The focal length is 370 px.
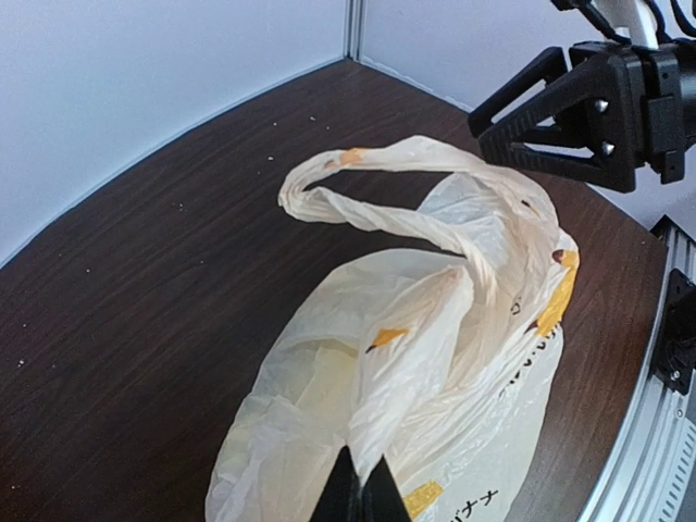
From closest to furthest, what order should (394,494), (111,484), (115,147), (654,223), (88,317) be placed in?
(394,494) → (111,484) → (88,317) → (115,147) → (654,223)

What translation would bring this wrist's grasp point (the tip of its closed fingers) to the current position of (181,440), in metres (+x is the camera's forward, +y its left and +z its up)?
(0.179, 0.155, -0.094)

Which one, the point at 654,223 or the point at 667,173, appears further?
the point at 654,223

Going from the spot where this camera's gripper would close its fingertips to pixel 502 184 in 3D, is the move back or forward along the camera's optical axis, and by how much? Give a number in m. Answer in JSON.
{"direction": "forward", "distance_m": 0.076}

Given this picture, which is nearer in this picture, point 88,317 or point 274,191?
point 88,317

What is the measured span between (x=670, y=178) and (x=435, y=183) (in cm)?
34.6

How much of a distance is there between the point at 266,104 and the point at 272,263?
12.89 inches

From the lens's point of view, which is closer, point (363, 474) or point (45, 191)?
point (363, 474)

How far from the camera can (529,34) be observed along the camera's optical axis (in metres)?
0.457

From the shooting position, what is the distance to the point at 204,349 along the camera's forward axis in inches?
12.66

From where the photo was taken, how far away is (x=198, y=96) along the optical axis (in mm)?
509

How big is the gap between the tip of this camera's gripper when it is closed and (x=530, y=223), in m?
0.130

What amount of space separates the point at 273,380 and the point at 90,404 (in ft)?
0.643

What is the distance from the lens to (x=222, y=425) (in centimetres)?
28.4

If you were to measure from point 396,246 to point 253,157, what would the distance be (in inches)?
9.40

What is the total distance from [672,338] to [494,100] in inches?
15.51

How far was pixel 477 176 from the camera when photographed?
175mm

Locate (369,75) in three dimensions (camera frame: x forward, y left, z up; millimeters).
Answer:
(629, -23, 375)

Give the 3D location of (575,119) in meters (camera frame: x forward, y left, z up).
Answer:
(0.169, -0.123, 0.086)

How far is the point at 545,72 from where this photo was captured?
174 mm

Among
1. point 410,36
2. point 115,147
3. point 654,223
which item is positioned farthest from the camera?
point 410,36

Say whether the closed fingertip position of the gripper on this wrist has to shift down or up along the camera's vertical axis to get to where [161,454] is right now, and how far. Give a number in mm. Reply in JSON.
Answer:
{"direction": "down", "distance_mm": 106}

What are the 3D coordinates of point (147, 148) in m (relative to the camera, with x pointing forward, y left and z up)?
(0.486, 0.328, 0.194)

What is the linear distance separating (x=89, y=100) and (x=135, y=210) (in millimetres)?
176

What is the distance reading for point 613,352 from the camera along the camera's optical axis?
34.0 cm

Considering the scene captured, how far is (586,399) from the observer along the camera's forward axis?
12.22 inches

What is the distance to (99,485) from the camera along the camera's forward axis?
0.236 m
